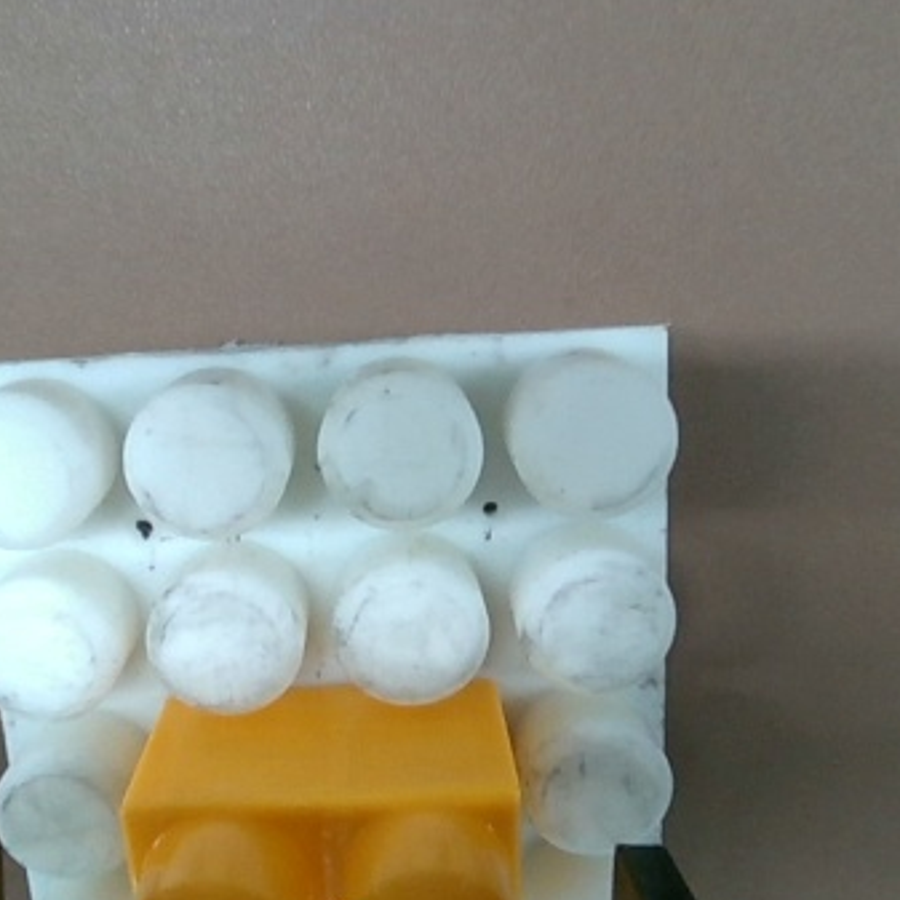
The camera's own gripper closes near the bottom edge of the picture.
How far is the yellow block at (321,850) from the fingertips, broken down into sideways, up-down and forward-back, in centimetres?
right: 0.2, up: 0.4, back: 0.3
